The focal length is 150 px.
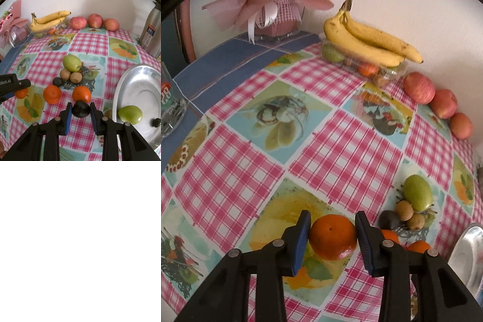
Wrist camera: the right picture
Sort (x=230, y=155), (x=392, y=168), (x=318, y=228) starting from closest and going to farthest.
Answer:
1. (x=318, y=228)
2. (x=230, y=155)
3. (x=392, y=168)

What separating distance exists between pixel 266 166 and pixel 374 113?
0.605 ft

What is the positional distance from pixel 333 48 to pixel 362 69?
75mm

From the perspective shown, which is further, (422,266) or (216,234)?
(216,234)

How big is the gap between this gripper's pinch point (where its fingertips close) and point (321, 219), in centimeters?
2.6

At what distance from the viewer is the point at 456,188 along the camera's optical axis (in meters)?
0.212

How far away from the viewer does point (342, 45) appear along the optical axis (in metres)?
0.222

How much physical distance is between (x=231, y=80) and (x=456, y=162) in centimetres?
49.0

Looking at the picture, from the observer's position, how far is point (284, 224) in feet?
0.491

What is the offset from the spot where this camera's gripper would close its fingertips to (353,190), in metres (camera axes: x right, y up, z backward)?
(0.031, 0.010, -0.052)

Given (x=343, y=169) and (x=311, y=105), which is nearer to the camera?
(x=343, y=169)

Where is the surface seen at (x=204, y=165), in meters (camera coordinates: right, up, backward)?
(-0.155, -0.002, -0.155)

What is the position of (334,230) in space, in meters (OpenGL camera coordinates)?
(0.008, -0.046, -0.094)

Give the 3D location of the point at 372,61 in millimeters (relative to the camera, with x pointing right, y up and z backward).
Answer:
(90, 188, -228)

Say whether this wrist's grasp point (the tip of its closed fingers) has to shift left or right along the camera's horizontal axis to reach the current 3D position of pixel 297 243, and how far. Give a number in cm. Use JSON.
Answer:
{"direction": "left", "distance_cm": 2.1}

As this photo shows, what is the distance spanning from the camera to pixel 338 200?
0.558 feet

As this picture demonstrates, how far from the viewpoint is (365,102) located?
239 millimetres

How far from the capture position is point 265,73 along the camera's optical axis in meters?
0.234

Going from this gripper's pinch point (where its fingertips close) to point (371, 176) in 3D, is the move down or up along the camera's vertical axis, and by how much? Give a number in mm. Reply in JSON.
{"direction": "up", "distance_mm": 26}

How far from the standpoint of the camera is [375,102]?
9.63 inches

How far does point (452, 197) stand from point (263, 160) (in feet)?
1.068

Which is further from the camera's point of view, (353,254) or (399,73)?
(399,73)

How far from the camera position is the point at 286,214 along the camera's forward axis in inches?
6.08

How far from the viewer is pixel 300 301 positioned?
0.372 ft

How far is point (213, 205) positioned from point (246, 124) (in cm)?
11.3

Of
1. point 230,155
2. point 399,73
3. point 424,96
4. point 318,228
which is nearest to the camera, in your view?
point 318,228

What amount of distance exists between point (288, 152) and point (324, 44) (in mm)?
239
